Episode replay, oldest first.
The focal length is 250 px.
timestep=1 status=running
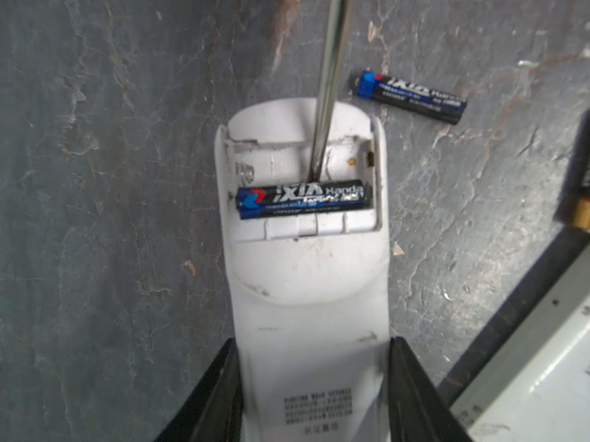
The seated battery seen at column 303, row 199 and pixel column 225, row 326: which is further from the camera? Pixel column 225, row 326.
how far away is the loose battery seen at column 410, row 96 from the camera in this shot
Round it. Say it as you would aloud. Nine centimetres.
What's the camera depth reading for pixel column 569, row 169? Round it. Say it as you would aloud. Nine centimetres.
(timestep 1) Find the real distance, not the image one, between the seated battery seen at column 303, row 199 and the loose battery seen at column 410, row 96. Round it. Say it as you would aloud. Six centimetres.
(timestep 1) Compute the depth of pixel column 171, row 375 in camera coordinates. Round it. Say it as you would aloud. Sixteen centimetres.
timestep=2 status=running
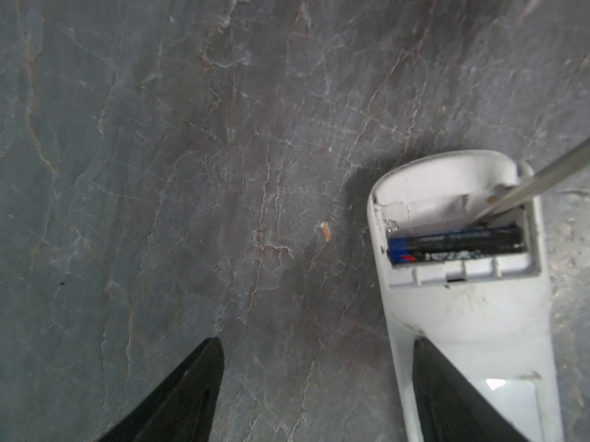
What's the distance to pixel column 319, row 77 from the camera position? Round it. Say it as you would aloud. Eleven centimetres.
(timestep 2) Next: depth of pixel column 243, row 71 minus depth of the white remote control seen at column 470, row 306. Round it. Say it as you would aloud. Four centimetres.
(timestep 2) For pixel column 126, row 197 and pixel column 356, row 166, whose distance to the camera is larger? Pixel column 126, row 197.
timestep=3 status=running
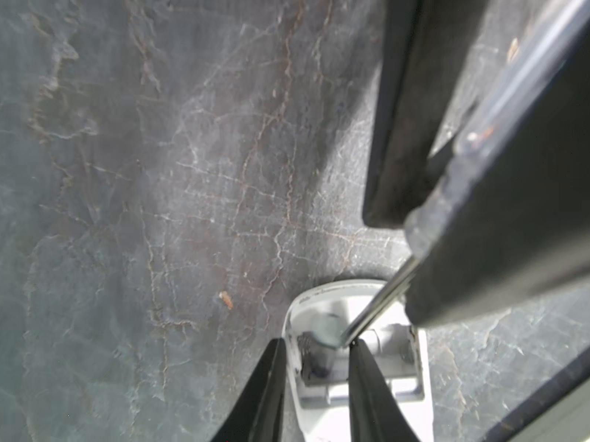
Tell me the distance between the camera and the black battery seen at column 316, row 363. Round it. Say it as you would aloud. Ten centimetres.
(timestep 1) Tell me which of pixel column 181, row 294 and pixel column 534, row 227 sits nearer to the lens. Pixel column 534, row 227.
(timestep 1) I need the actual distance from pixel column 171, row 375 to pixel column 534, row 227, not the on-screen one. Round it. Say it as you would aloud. Twenty-one centimetres.
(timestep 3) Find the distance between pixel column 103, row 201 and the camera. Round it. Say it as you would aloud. Eleven centimetres.
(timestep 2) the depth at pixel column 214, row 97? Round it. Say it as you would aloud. Thirteen centimetres.
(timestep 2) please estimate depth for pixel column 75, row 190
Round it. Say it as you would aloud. Seventeen centimetres.
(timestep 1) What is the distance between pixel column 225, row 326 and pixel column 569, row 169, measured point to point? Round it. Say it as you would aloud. Seventeen centimetres.
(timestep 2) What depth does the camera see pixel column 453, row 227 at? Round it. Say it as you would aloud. Nine centimetres.
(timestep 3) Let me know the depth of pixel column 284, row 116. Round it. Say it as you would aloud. Nine centimetres.
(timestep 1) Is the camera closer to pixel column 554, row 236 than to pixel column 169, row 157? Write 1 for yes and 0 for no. 1
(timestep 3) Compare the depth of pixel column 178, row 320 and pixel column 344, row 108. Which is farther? Pixel column 178, row 320.
